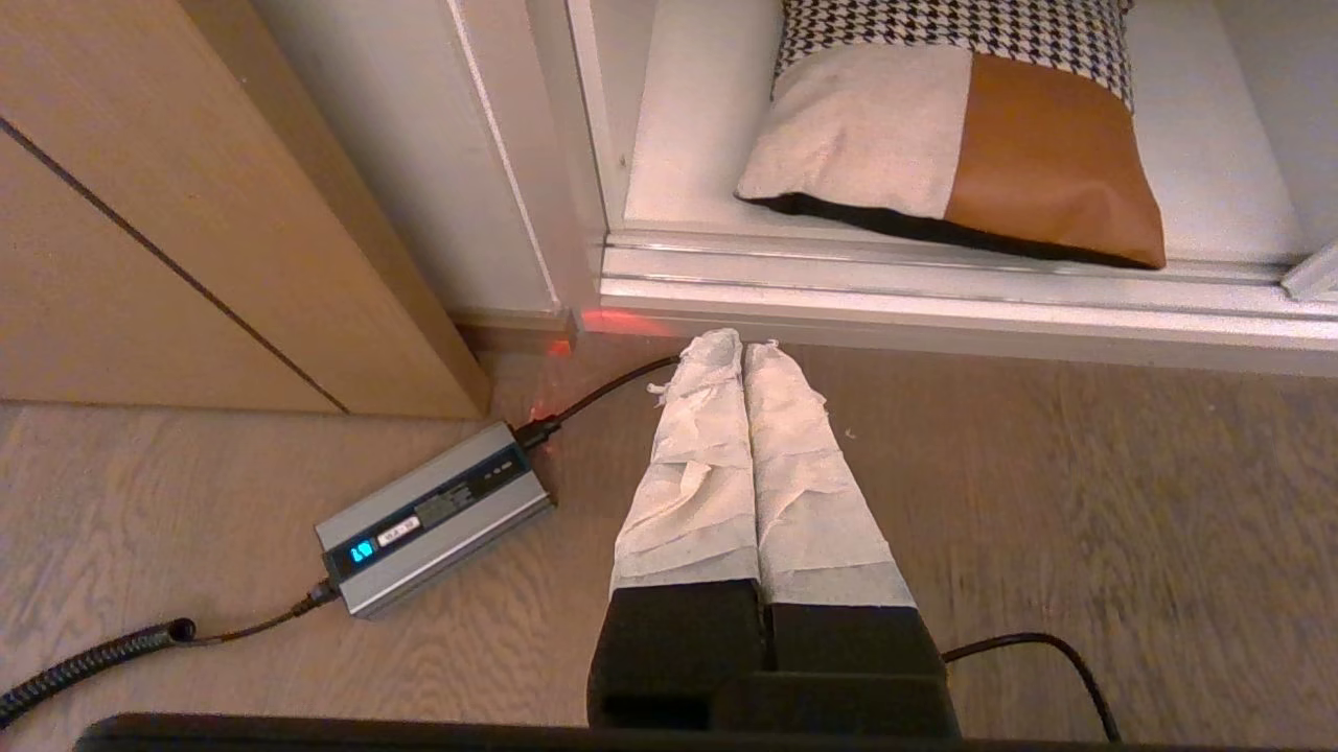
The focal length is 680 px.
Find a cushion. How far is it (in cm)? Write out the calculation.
Position in the image: (945, 137)
Endpoints: (760, 134), (1133, 134)
Apparent size = 1133 - 760 = 373 px
Real size: about 37.5 cm
Depth = focal length * real size / apparent size = 680 * 37.5 / 373 = 68.4 cm
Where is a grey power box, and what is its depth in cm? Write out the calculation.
Position in the image: (471, 494)
Endpoints: (332, 578), (529, 464)
Apparent size = sqrt((529 - 332)^2 + (578 - 464)^2) = 228 px
Real size: about 21.1 cm
Depth = focal length * real size / apparent size = 680 * 21.1 / 228 = 62.9 cm
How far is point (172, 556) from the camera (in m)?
0.71
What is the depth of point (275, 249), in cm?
46.8
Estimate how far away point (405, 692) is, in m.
0.65
